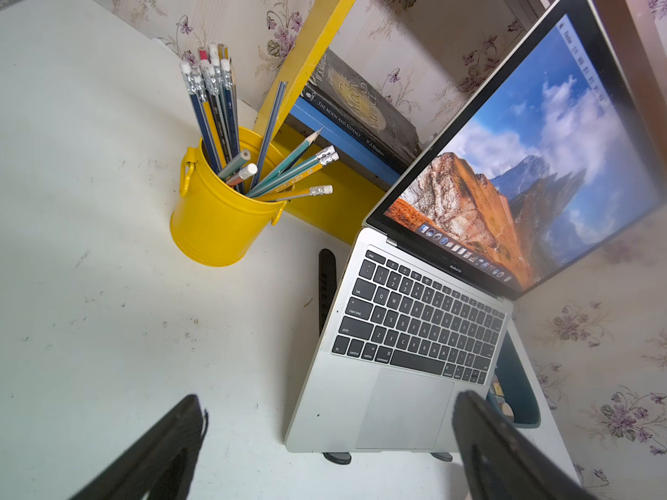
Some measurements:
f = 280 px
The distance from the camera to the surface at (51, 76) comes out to 31.2 centimeters.
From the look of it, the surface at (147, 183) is 31.9 centimeters from the camera.
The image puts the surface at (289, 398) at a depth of 30.0 centimeters.
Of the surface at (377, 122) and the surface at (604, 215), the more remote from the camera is the surface at (377, 122).
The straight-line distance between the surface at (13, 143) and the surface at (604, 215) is 60.7 centimeters.
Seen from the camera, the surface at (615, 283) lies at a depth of 72.4 centimeters.
